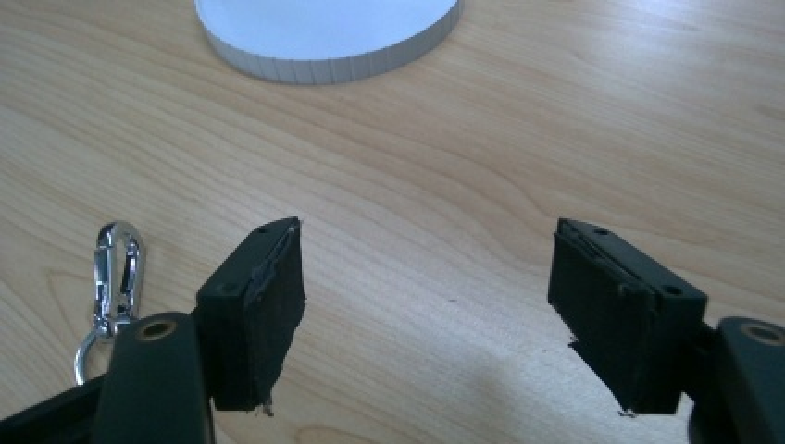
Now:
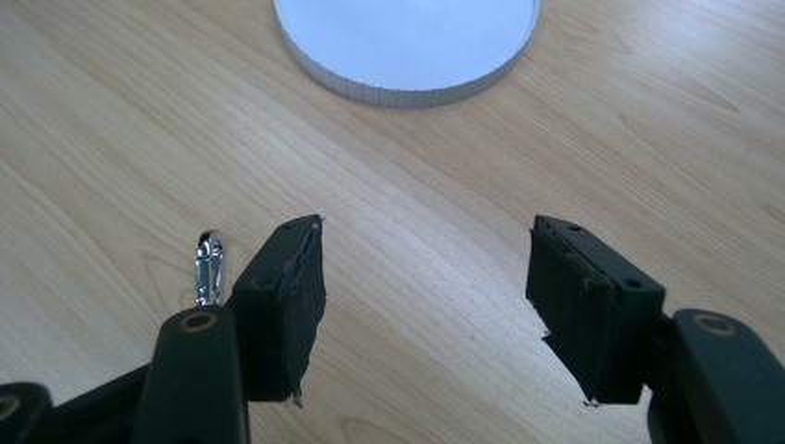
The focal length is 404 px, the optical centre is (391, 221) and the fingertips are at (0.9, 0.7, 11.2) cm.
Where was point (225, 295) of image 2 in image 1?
[145, 299]
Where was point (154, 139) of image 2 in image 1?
[69, 153]
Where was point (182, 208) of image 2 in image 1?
[98, 215]
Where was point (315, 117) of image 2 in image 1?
[246, 105]
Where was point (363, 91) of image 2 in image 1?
[294, 70]
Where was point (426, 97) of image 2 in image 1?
[361, 63]
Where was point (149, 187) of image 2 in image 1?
[60, 201]
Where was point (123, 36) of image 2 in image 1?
[42, 67]
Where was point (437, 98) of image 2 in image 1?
[374, 63]
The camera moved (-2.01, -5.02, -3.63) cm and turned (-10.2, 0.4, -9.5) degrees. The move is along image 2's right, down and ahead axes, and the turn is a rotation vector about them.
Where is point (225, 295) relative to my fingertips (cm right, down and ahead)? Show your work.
In image 1: (145, 299)
Lens distortion: small
Without the rotation = (145, 299) rotated by (10.2, -0.4, 9.5) degrees = (140, 185)
Shift in y = 185 - 295 = -110 px
Pixels from centre = 185 - 221 = -36 px
Depth = (focal length * move down - pixels from centre * move ahead) / shift = (404 * (-5.02) - (-36) * (-3.63)) / (-110) = (-2028.08 - 130.68) / (-110) = -2158.76 / (-110) = 19.6 cm
Right of the camera = (x - centre x) * depth / focal length = (225 - 391) * 19.6 / 404 = -8.1 cm
Down from the camera = (y - centre y) * depth / focal length = (295 - 221) * 19.6 / 404 = 3.6 cm
Offset = (right, down, depth) - fingertips = (-8.1, 3.6, 19.6) - (0.9, 0.7, 11.2) = (-9.0, 2.9, 8.4) cm
If I closed now, would that point be between the fingertips? no
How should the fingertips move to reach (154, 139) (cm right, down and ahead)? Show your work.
In image 1: (69, 153)
Lens distortion: small
Without the rotation = (69, 153) rotated by (10.2, -0.4, 9.5) degrees = (68, 18)
Shift in y = 18 - 139 = -121 px
Pixels from centre = 18 - 221 = -203 px
Depth = (focal length * move down - pixels from centre * move ahead) / shift = (404 * (-5.02) - (-203) * (-3.63)) / (-121) = (-2028.08 - 736.89) / (-121) = -2764.97 / (-121) = 22.9 cm
Right of the camera ~ -13.6 cm
Down from the camera ~ -4.7 cm
Offset = (right, down, depth) - fingertips = (-13.6, -4.7, 22.9) - (0.9, 0.7, 11.2) = (-14.5, -5.4, 11.7) cm
If I closed now, would that point be between the fingertips? no
